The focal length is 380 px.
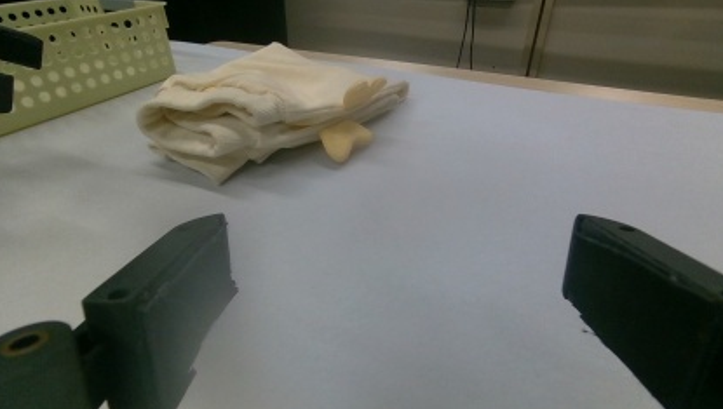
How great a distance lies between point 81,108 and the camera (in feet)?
1.28

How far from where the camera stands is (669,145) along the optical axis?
289 mm

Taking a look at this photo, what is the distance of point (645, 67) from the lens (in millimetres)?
1225

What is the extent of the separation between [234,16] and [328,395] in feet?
4.38

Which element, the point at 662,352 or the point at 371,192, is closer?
the point at 662,352

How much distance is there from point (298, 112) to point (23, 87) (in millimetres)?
280

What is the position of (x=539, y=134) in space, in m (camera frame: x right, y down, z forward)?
(0.146, -0.057, 0.311)

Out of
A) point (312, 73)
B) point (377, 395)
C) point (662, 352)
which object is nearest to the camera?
point (662, 352)

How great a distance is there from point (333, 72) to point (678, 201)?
0.943 ft

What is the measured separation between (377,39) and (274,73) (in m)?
1.31

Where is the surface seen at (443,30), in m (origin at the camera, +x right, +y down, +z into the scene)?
(0.304, -0.647, 1.401)

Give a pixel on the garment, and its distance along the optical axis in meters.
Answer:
[262,101], 0.252 meters

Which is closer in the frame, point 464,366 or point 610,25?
point 464,366

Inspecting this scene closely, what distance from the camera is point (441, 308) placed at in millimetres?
176

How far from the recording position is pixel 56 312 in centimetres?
18.1

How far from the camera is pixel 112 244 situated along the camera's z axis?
0.720 ft

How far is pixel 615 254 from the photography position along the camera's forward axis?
7.6 centimetres

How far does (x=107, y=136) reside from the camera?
337mm
